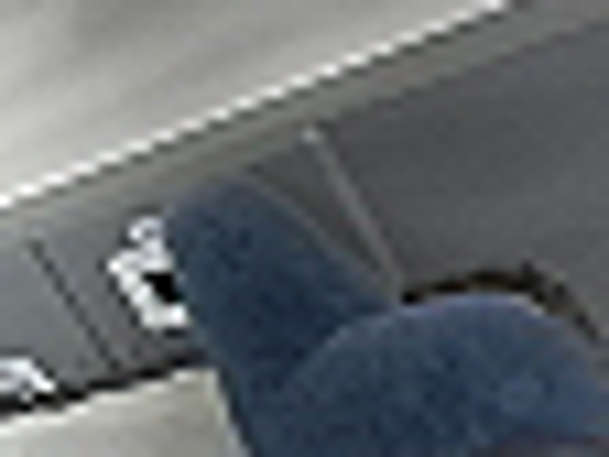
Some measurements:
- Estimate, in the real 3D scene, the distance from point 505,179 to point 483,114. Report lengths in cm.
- It comes to 2.0 cm.
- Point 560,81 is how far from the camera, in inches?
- I'd estimate 9.8 in.
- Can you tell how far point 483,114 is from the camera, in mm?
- Looks like 260 mm.
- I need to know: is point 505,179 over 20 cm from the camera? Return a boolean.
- true
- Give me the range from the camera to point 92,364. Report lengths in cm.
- About 36.5 cm.
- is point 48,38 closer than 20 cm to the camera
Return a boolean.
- false
